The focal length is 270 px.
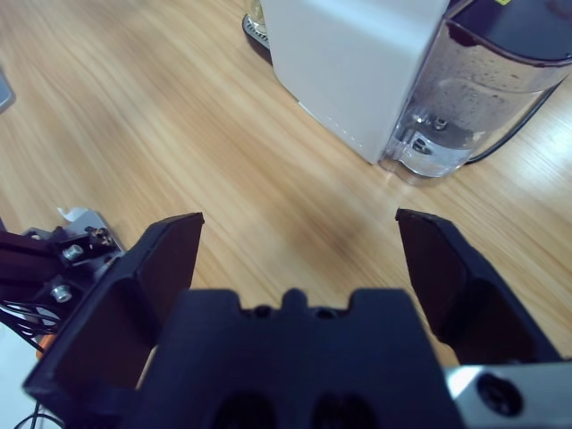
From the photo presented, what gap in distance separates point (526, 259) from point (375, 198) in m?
0.158

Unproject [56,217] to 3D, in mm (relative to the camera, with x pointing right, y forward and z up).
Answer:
(-287, 317, 12)

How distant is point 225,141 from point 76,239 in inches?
7.44

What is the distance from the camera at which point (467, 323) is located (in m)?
0.080

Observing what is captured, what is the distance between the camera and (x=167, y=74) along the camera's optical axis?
362 millimetres

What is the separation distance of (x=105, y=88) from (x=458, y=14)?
0.424 m

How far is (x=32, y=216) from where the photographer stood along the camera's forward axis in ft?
1.052

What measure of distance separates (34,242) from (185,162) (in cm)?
16.6

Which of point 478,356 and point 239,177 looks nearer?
point 478,356

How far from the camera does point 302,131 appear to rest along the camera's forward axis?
0.320 m

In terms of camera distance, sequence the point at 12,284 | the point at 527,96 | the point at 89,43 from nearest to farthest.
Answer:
the point at 527,96 → the point at 12,284 → the point at 89,43

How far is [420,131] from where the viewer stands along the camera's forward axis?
22.4cm

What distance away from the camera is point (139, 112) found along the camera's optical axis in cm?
34.8

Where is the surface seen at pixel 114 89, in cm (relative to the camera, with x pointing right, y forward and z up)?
(-24.6, 36.2, 19.0)

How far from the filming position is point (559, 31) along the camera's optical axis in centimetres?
13.0

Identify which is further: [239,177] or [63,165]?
[63,165]

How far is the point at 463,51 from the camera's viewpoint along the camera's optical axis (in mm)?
146

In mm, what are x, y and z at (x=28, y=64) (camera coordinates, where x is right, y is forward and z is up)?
(-418, 396, 256)

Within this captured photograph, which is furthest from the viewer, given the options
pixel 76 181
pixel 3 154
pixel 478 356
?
pixel 3 154

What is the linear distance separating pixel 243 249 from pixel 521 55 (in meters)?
0.256

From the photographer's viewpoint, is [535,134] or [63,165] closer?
[535,134]

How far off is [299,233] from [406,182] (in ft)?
0.427

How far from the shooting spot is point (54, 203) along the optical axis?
0.322 m
